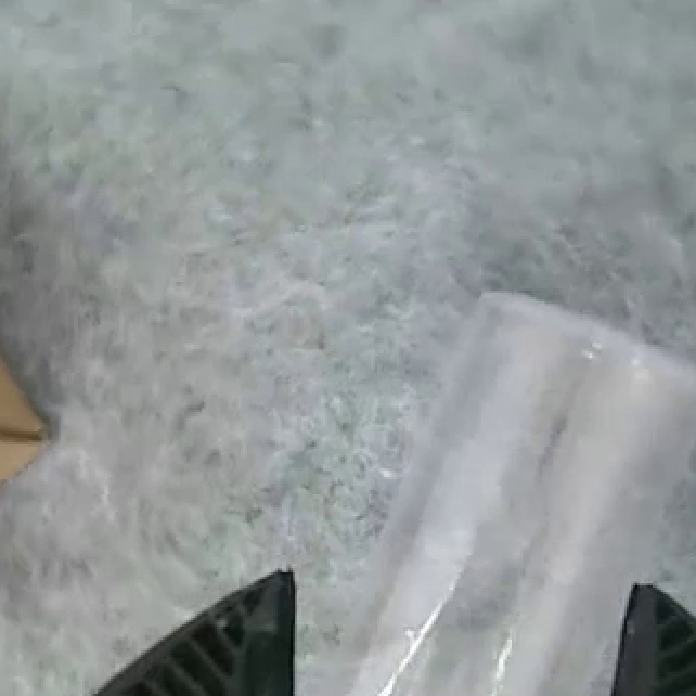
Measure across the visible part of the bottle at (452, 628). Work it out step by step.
Real size ≈ 4.6 cm
Opposite edges: (367, 593), (588, 684)
Size in pixels = sqrt((588 - 367)^2 + (684 - 593)^2) = 239 px
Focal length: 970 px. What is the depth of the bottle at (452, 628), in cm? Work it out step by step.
Distance from the camera = focal length * real size / size in pixels = 970 * 4.6 / 239 = 18.7 cm
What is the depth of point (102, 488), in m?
0.22
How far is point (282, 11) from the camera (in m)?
0.22
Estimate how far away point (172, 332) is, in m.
0.22
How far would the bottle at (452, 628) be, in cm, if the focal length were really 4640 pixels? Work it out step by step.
Distance from the camera = focal length * real size / size in pixels = 4640 * 4.6 / 239 = 89.3 cm
